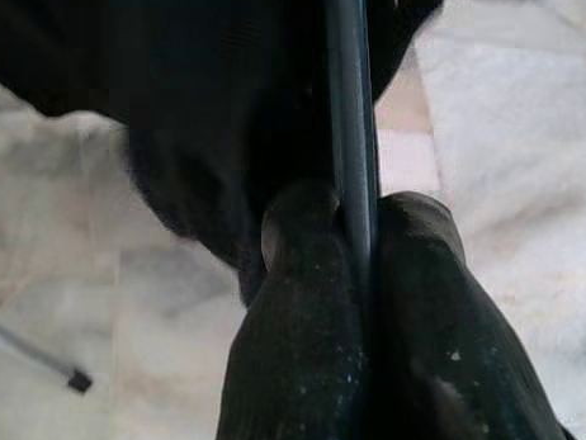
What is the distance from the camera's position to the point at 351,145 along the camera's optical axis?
81mm

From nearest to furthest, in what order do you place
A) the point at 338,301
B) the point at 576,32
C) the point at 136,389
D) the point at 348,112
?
the point at 338,301 < the point at 348,112 < the point at 136,389 < the point at 576,32

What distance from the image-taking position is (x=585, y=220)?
0.830m

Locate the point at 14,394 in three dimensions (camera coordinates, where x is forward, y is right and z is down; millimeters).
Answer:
(811, -421, 264)

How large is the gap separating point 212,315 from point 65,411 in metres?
0.253

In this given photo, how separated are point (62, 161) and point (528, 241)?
820mm

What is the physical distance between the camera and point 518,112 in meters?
0.906

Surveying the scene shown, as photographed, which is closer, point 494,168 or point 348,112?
point 348,112

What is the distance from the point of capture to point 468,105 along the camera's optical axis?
91.7 cm

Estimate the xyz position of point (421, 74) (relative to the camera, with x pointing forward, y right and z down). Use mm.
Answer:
(950, 245, -277)

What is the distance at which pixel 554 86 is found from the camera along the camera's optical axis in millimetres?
919

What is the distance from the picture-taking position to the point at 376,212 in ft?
0.258

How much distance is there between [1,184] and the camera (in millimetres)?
931

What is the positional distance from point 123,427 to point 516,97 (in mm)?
858

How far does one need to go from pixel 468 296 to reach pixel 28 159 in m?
1.023

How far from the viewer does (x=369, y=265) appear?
7.1cm

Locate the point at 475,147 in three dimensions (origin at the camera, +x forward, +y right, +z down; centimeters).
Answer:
(88.6, 32.2, -12.8)

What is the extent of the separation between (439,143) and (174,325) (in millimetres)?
542

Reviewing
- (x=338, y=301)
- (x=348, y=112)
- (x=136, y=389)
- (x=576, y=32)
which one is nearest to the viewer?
(x=338, y=301)

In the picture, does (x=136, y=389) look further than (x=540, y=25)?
No

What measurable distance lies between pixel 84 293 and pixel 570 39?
100.0 cm

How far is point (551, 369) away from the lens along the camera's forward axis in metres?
0.755

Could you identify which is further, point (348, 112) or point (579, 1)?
point (579, 1)
